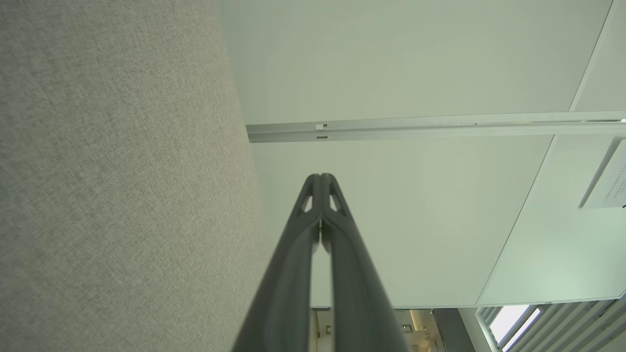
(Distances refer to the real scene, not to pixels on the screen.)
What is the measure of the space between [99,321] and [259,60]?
2.027 feet

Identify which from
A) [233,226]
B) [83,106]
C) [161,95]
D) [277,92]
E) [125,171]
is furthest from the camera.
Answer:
[277,92]

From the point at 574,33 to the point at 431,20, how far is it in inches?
13.44

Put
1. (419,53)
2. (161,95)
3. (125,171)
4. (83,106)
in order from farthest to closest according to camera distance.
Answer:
(419,53) → (161,95) → (125,171) → (83,106)

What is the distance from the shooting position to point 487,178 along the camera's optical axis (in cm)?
73.3

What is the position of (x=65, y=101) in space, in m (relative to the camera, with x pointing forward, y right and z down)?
(0.118, -0.129, -0.036)

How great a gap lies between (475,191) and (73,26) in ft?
3.005

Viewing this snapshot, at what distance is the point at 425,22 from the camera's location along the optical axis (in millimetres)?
524

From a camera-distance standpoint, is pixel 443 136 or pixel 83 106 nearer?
pixel 83 106

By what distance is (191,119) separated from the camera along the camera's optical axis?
234mm

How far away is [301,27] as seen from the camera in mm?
560

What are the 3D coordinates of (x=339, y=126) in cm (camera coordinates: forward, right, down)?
(69.0, 7.2, -12.5)

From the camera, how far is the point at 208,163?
264 mm

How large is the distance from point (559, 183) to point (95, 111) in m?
1.110

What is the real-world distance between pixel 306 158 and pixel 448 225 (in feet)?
1.824

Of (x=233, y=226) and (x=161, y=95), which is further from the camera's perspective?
(x=233, y=226)

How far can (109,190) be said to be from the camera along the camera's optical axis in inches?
5.64

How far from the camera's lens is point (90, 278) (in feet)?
0.425

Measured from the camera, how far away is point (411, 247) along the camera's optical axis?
912 mm

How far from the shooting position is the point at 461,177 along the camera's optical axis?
731mm

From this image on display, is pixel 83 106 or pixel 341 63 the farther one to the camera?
pixel 341 63

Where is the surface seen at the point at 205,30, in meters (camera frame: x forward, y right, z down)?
(0.272, -0.126, -0.162)

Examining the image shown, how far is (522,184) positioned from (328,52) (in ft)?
2.370
